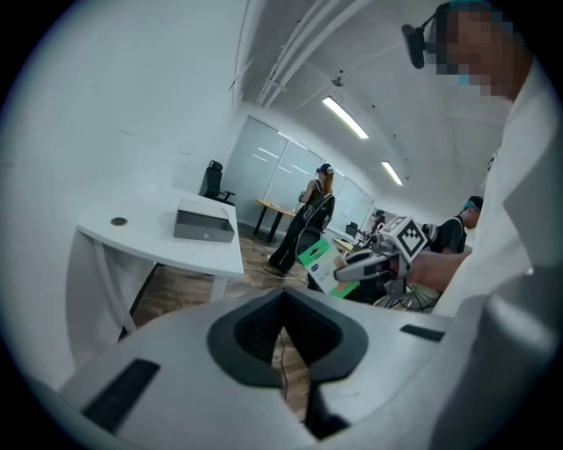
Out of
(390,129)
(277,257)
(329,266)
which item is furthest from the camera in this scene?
(390,129)

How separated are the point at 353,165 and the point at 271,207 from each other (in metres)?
3.040

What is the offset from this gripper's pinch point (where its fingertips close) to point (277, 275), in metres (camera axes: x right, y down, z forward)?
(-0.075, 0.641, 1.609)

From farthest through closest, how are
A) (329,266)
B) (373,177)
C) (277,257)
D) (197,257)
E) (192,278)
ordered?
(373,177) → (277,257) → (192,278) → (197,257) → (329,266)

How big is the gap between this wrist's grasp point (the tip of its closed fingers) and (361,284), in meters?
0.220

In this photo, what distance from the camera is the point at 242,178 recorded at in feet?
9.144

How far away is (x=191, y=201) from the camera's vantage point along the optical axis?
23.38 inches

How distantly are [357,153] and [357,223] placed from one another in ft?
8.106

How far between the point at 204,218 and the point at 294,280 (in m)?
1.532

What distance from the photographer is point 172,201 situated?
664 millimetres

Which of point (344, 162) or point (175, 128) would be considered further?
point (344, 162)

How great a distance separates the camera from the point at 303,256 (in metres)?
0.258

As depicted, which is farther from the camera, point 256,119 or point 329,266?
point 256,119

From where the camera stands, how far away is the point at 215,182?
2313 millimetres

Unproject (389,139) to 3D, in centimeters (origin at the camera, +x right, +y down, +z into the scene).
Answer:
(281.3, -224.5, 257.9)

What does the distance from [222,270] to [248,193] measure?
9.048 feet

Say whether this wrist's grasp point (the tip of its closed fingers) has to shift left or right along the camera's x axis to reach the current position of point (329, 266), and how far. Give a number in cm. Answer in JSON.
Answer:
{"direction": "right", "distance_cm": 8.2}

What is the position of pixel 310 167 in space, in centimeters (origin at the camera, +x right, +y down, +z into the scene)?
(73.7, -147.5, 324.4)

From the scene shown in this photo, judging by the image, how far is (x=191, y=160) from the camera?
1.163 metres

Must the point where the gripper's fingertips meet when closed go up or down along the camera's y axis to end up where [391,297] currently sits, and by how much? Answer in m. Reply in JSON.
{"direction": "down", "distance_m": 0.095}

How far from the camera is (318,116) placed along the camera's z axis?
107.27 inches

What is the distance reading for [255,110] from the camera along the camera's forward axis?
2.333 meters

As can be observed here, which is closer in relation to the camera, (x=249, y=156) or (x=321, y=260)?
(x=321, y=260)

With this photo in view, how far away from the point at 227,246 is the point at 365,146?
14.814 ft

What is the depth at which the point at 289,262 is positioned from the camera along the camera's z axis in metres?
1.772

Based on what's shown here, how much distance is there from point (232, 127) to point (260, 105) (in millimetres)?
800

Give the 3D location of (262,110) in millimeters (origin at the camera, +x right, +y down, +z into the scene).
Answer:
(-437, -2511, 2375)
